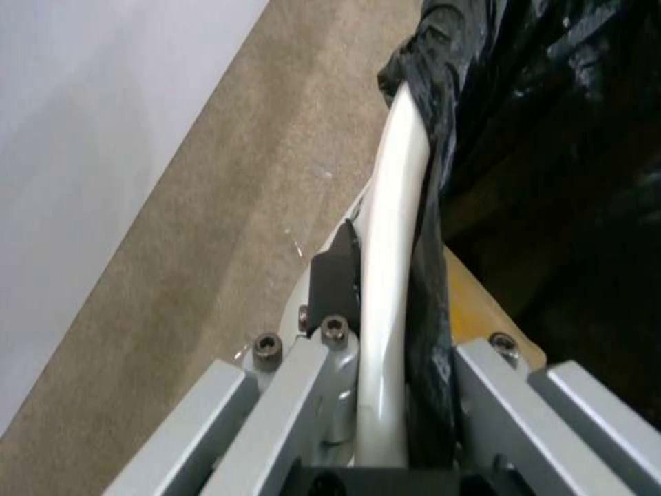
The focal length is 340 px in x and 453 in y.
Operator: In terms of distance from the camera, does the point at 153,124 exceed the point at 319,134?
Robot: no
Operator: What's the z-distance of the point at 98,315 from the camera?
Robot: I'd estimate 43.8 centimetres.
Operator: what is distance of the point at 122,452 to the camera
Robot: Roughly 40.3 centimetres.
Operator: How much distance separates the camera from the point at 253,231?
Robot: It's about 56.4 centimetres away.
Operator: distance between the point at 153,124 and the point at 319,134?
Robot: I get 33.1 centimetres.
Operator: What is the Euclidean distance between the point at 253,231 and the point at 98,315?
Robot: About 23.2 centimetres, straight-line.
